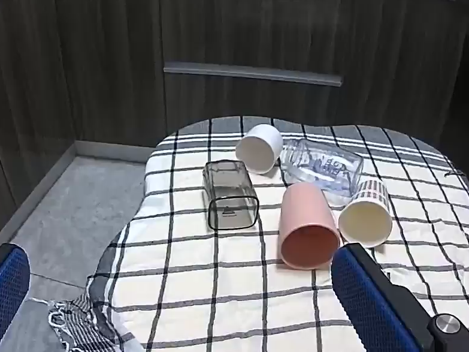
Suppose the image is a map with north at the bottom. Is the pink cup near <309, 239> north of the white cup near <259, 150>?
yes

Going from the bottom of the image toward the top, which do you get to later: the white cup near <259, 150> or the pink cup near <309, 239>?
the white cup

With pixel x increasing to the right, is the image centre's x minus the pink cup near <309, 239>'s x-coordinate positive or negative?
negative

Poking the pink cup near <309, 239> so it moves away from the image's vertical centre line: left or right side?
left

